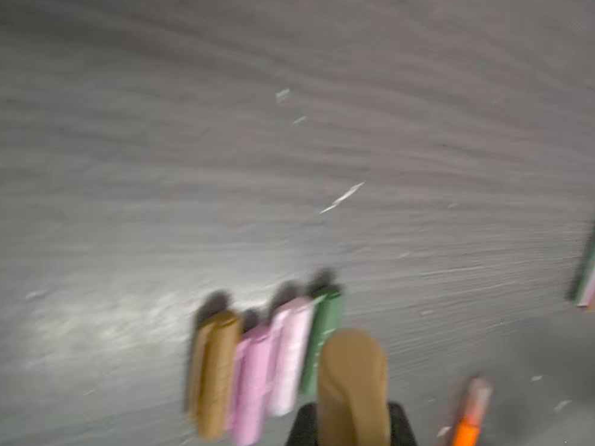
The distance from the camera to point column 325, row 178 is 0.188 metres.
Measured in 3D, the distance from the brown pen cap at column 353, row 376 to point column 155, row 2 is 0.124 metres.
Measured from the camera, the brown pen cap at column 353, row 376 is 0.076 metres away.
